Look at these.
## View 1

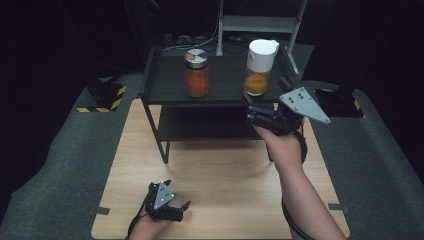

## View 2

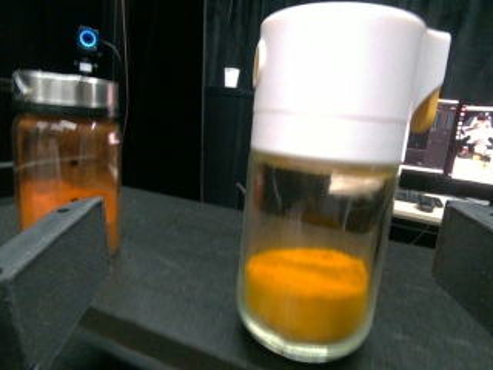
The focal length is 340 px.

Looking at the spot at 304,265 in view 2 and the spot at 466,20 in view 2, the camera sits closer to the spot at 304,265 in view 2.
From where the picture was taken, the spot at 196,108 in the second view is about 55.7 inches away.
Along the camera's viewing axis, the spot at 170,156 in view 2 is 54.9 inches out.
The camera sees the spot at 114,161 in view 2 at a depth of 7.6 inches.
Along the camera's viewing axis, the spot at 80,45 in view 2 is 44.6 inches out.
